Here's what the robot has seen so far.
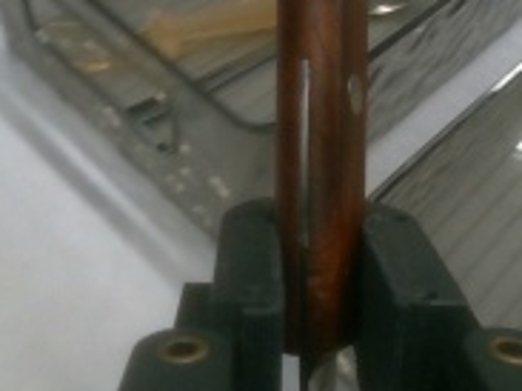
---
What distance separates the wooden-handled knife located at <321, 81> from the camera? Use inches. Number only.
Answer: 3.4
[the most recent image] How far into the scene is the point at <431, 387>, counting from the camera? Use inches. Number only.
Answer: 2.9
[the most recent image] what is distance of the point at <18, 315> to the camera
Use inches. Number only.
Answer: 8.4
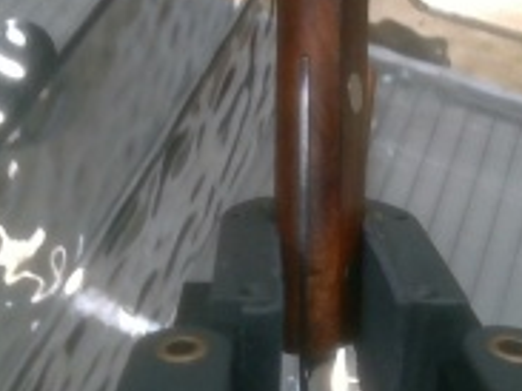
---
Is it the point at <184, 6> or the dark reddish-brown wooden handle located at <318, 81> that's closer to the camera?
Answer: dark reddish-brown wooden handle located at <318, 81>
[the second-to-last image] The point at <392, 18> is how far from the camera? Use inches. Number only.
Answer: 12.7
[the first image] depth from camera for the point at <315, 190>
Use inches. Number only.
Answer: 3.5
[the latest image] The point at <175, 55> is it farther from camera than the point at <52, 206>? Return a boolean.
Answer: True
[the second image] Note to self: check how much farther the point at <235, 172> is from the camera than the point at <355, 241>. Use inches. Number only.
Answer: 5.4
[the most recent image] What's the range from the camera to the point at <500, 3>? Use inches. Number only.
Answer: 8.6
